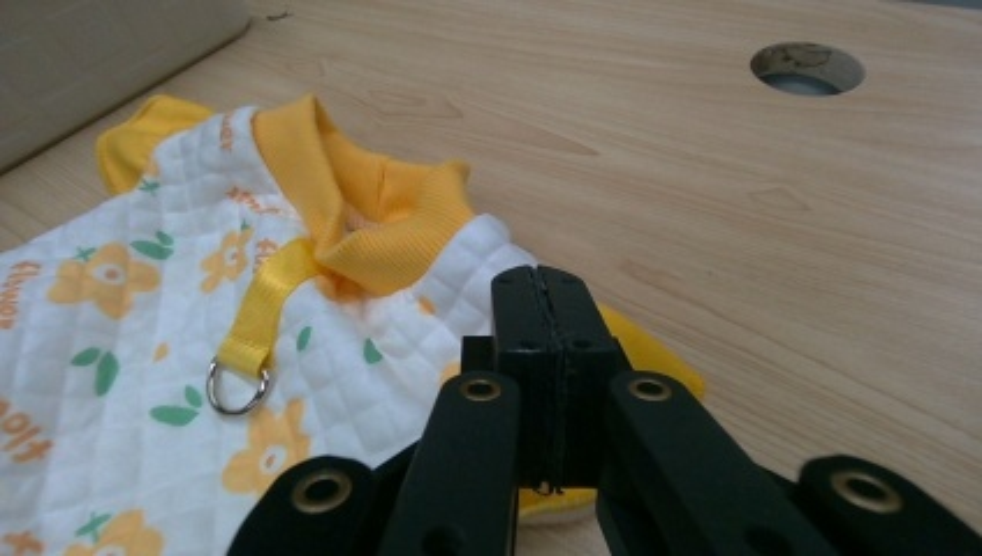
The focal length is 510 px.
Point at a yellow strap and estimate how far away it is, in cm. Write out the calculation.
Location: (288, 269)
Edge pixels: (238, 372), (303, 239)
Apparent size = sqrt((303 - 238)^2 + (372 - 239)^2) = 148 px
True size ≈ 4.6 cm
Depth = focal length * true size / apparent size = 510 * 4.6 / 148 = 15.9 cm
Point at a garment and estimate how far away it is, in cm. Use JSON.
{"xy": [137, 471], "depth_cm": 13.9}
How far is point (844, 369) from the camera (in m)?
0.144
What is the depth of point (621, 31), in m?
0.282
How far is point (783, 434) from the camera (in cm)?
13.4
